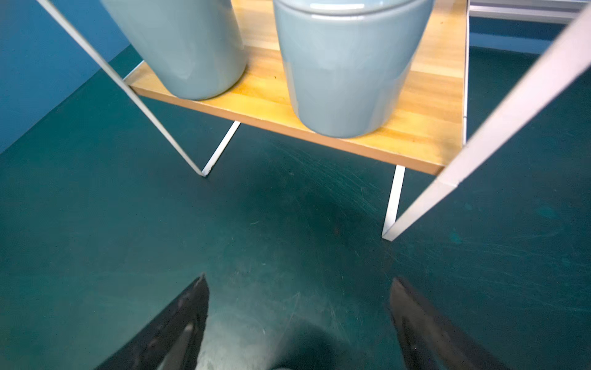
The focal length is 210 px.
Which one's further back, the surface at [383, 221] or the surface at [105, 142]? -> Between the surface at [383, 221] and the surface at [105, 142], the object deeper in the scene is the surface at [105, 142].
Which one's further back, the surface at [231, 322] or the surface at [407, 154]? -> Between the surface at [231, 322] and the surface at [407, 154], the object deeper in the scene is the surface at [231, 322].
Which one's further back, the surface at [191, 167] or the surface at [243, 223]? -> Between the surface at [191, 167] and the surface at [243, 223], the object deeper in the scene is the surface at [191, 167].
